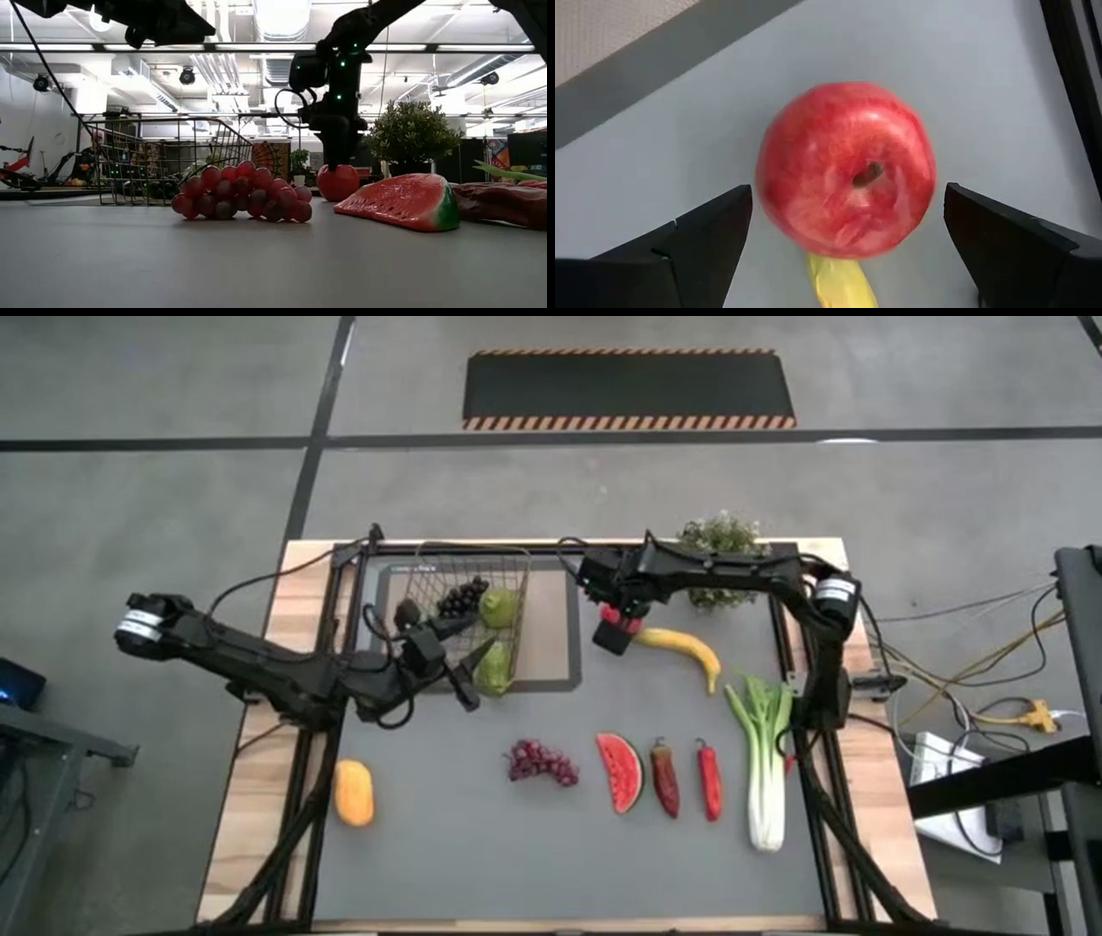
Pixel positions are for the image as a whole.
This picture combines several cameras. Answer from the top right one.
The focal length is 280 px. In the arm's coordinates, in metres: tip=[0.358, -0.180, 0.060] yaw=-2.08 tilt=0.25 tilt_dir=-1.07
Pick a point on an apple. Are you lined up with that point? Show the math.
Apple: at (846, 167)
Going straight down, the gripper lands at: (853, 199)
Offset right in the image ~ -0.005 m
Offset up in the image ~ 0.015 m
Image right, in the arm's axes = (cos(yaw), sin(yaw)) = (cos(-2.08), sin(-2.08)) = (-0.487, -0.873)
Image up, in the arm's axes = (-sin(yaw), cos(yaw)) = (0.873, -0.487)
Move = offset right * image right + offset up * image up = -0.005 * (-0.487, -0.873) + 0.015 * (0.873, -0.487) = (0.016, -0.003) m
Goal = tip + move = (0.358, -0.180) + (0.016, -0.003) = (0.374, -0.183) m
Length of the move = sqrt(0.016**2 + (-0.003)**2) = 0.016 m
Lined up (within 0.02 m)? 0.016 < 0.02, so yes
